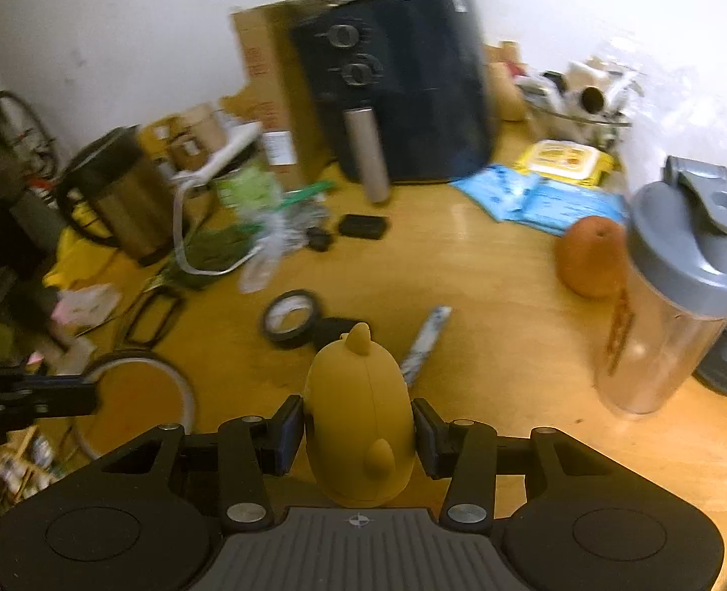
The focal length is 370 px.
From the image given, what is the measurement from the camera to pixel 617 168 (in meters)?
0.40

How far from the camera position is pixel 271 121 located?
52.3cm

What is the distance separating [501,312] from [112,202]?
0.67 m

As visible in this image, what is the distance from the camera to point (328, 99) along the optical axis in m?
0.48

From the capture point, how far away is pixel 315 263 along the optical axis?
0.49m

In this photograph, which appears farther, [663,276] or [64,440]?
[64,440]

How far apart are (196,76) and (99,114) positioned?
698 mm

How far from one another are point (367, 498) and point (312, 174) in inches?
23.11

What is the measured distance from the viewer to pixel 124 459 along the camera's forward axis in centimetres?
6.7

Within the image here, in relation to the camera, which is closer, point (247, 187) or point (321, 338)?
point (321, 338)

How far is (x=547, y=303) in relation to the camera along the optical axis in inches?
13.54

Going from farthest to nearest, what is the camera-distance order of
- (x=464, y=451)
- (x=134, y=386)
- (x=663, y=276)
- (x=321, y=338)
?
1. (x=134, y=386)
2. (x=321, y=338)
3. (x=663, y=276)
4. (x=464, y=451)

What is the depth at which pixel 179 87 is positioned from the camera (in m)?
1.02

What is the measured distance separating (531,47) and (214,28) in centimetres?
85.4

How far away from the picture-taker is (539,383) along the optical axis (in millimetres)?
293

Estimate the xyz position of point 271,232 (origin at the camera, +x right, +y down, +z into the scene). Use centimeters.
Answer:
(-13.3, -9.2, 52.8)

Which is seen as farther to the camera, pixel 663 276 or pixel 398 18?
pixel 398 18

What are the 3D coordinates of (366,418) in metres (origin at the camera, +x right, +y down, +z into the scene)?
(0.001, 0.038, 0.113)

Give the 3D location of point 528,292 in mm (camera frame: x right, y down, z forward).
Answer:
(169, -5, 360)

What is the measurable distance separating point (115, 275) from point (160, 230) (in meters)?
0.17

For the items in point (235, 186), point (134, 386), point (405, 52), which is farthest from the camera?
point (235, 186)

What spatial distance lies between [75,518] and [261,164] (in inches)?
23.93

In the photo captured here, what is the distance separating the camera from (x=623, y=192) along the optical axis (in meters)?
0.35
